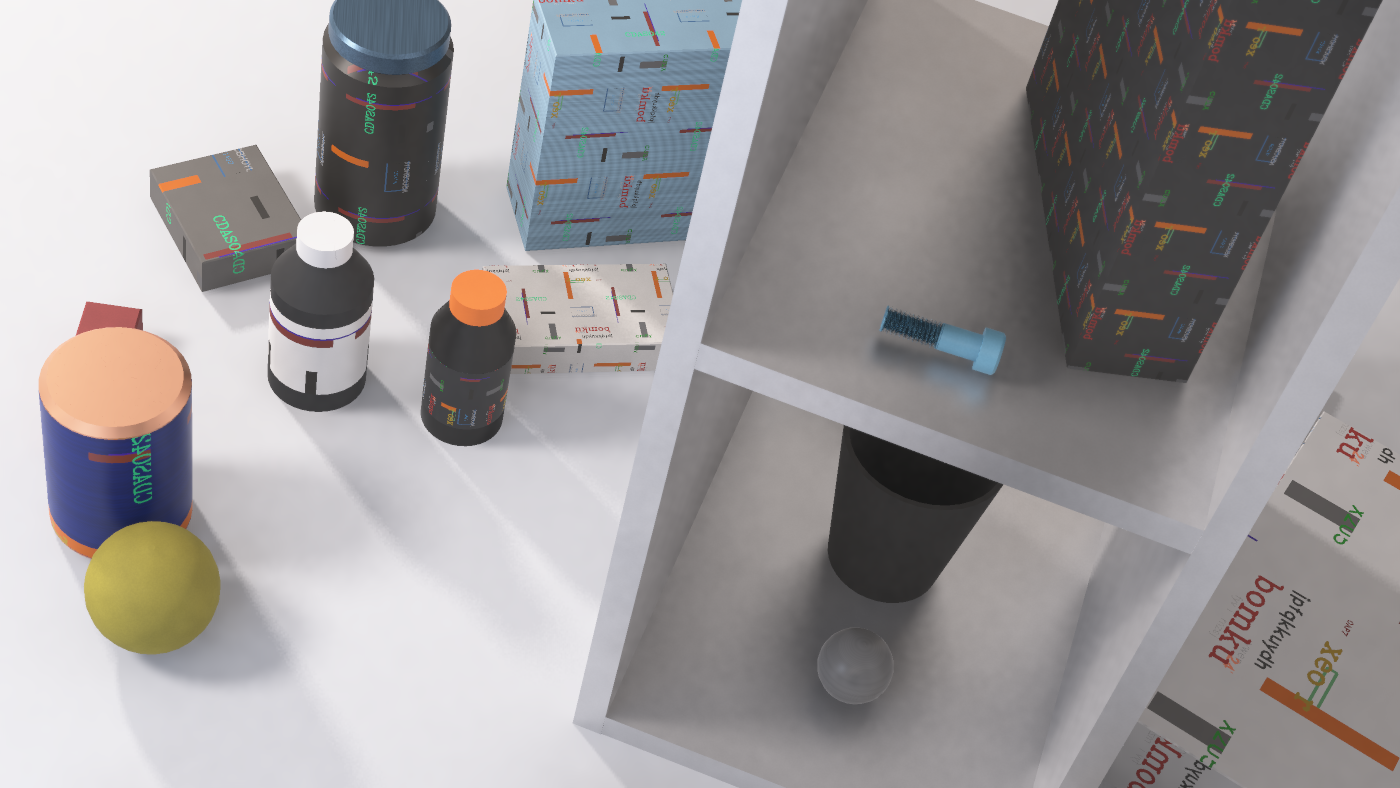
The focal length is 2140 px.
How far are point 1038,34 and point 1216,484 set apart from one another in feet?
0.95

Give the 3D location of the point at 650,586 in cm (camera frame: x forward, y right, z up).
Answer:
(107.4, -2.5, -9.6)

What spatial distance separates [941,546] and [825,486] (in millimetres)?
113

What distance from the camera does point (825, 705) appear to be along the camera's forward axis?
112.4cm

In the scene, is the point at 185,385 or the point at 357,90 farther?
the point at 357,90

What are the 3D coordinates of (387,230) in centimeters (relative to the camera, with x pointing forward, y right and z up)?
(129.3, -18.9, 9.9)

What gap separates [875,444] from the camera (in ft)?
3.85

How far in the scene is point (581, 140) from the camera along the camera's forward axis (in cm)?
126.8

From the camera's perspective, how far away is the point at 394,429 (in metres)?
1.22

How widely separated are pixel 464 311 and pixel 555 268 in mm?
147

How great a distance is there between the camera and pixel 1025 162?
1.00m

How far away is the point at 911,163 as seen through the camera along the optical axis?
0.98m

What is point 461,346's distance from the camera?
1.16 metres

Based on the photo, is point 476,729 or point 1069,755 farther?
point 476,729

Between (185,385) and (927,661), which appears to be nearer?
(185,385)

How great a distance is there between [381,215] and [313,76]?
0.17 metres

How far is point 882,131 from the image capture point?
1.00 meters
